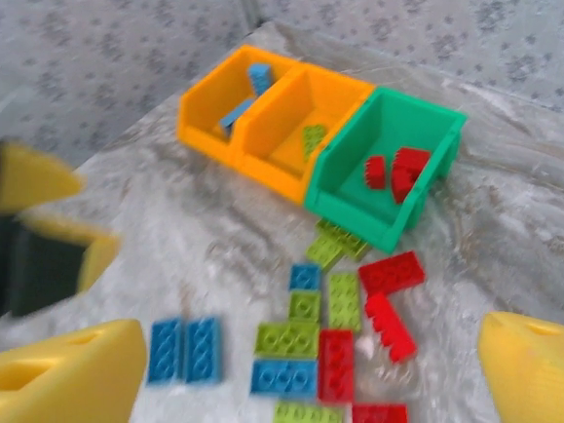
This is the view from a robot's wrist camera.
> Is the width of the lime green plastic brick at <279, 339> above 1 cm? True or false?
True.
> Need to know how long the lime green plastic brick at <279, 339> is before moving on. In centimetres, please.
6.2 cm.
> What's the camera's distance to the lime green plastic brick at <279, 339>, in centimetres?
38.0 cm.
